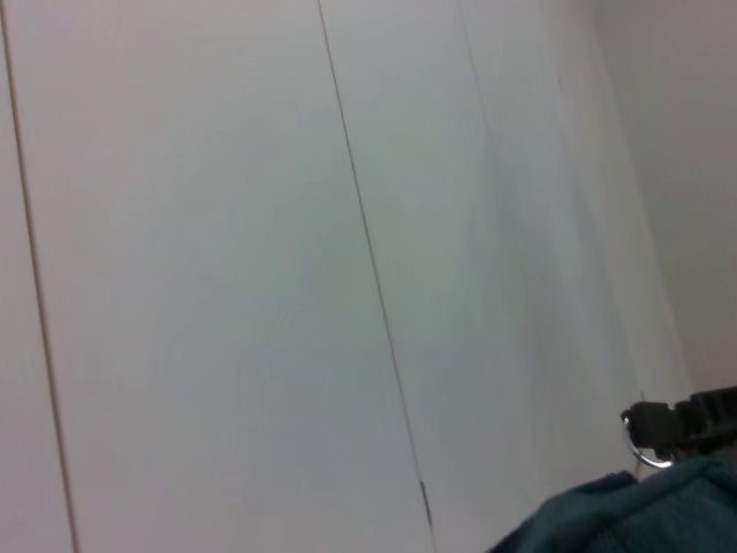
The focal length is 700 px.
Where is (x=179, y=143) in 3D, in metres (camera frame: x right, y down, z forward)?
(-0.154, -0.116, 0.595)

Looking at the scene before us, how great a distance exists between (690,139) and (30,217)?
148.9 cm

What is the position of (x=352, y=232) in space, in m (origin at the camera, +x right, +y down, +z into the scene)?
(-0.009, -0.052, 0.754)

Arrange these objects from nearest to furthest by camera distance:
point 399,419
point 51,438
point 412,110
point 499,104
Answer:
point 51,438 < point 399,419 < point 412,110 < point 499,104

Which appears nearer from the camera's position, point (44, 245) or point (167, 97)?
point (44, 245)

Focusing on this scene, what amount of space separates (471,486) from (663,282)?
1.022 metres

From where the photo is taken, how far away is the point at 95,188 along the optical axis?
20.54 inches

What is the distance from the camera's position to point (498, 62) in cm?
117.4

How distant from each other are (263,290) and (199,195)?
10.1cm

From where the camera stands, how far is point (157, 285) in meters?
0.542

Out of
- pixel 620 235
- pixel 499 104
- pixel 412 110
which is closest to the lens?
pixel 412 110

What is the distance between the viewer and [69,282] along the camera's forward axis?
0.488 metres

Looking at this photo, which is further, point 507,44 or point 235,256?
point 507,44

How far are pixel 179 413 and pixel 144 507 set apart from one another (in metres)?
0.071

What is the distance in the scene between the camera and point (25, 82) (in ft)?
1.639

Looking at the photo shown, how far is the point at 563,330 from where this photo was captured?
1121 millimetres

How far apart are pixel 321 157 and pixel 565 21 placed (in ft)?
3.295

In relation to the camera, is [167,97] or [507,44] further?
[507,44]

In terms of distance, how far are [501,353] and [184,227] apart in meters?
0.515

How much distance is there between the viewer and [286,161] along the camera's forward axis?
0.697 m

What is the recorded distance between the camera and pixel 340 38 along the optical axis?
82.5cm

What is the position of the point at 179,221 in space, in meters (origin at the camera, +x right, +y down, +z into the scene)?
(-0.149, -0.048, 0.575)

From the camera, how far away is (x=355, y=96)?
32.31 inches
